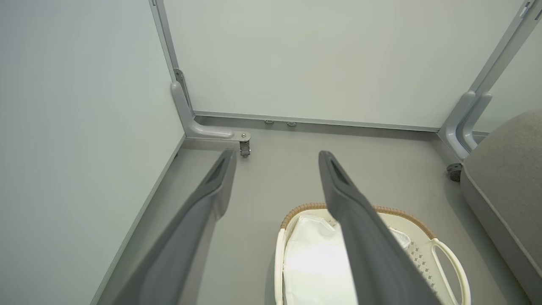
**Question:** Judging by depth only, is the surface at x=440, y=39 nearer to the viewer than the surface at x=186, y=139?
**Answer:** yes

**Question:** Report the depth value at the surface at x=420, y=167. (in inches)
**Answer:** About 28.4 inches from the camera.

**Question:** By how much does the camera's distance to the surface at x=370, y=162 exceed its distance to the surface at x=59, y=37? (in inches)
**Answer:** Estimated 18.8 inches.

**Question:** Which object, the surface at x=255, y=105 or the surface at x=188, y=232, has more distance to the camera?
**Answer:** The surface at x=255, y=105 is farther.

